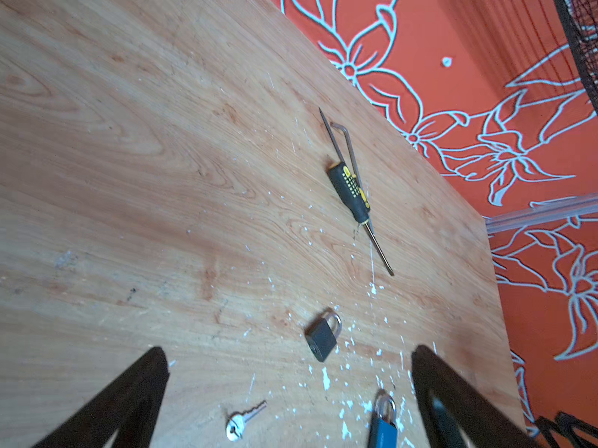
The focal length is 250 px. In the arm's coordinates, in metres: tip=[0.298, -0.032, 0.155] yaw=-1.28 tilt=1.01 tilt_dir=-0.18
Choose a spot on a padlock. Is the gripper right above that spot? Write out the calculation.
Padlock: pixel (322, 336)
Spot straight below the gripper: (178, 343)
Offset right in the image: about 0.148 m
Offset up in the image: about 0.000 m
Image right, in the arm's axes = (cos(yaw), sin(yaw)) = (cos(-1.28), sin(-1.28)) = (0.287, -0.958)
Image up, in the arm's axes = (-sin(yaw), cos(yaw)) = (0.958, 0.287)
Move = offset right * image right + offset up * image up = 0.148 * (0.287, -0.958) + 0.000 * (0.958, 0.287) = (0.042, -0.142) m
Target = tip + move = (0.298, -0.032) + (0.042, -0.142) = (0.340, -0.174) m
Distance to move = sqrt(0.042^2 + (-0.142)^2) = 0.148 m
Lined up (within 0.02 m)? 0.148 >= 0.02, so no
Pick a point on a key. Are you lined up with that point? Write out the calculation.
Key: pixel (237, 420)
Spot straight below the gripper: (178, 343)
Offset right in the image: about 0.057 m
Offset up in the image: about -0.058 m
Image right, in the arm's axes = (cos(yaw), sin(yaw)) = (cos(-1.28), sin(-1.28)) = (0.287, -0.958)
Image up, in the arm's axes = (-sin(yaw), cos(yaw)) = (0.958, 0.287)
Move = offset right * image right + offset up * image up = 0.057 * (0.287, -0.958) + (-0.058) * (0.958, 0.287) = (-0.039, -0.071) m
Target = tip + move = (0.298, -0.032) + (-0.039, -0.071) = (0.259, -0.103) m
Distance to move = sqrt((-0.039)^2 + (-0.071)^2) = 0.081 m
Lined up (within 0.02 m)? 0.081 >= 0.02, so no
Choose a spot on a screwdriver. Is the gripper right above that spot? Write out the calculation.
Screwdriver: pixel (345, 181)
Spot straight below the gripper: (178, 343)
Offset right in the image: about 0.191 m
Offset up in the image: about 0.188 m
Image right, in the arm's axes = (cos(yaw), sin(yaw)) = (cos(-1.28), sin(-1.28)) = (0.287, -0.958)
Image up, in the arm's axes = (-sin(yaw), cos(yaw)) = (0.958, 0.287)
Move = offset right * image right + offset up * image up = 0.191 * (0.287, -0.958) + 0.188 * (0.958, 0.287) = (0.235, -0.129) m
Target = tip + move = (0.298, -0.032) + (0.235, -0.129) = (0.533, -0.161) m
Distance to move = sqrt(0.235^2 + (-0.129)^2) = 0.268 m
Lined up (within 0.02 m)? 0.268 >= 0.02, so no
